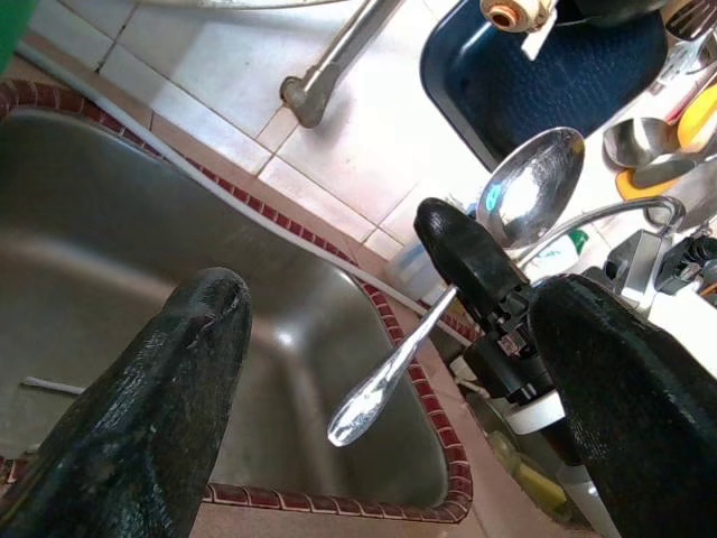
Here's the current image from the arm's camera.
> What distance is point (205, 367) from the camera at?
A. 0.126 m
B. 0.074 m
B
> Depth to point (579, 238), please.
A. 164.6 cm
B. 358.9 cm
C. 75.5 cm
C
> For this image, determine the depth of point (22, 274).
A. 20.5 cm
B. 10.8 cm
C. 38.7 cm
C
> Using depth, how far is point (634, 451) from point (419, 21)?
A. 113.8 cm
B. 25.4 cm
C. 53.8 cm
C
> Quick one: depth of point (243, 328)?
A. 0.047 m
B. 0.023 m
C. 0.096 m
C
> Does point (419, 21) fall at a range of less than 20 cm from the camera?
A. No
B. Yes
A
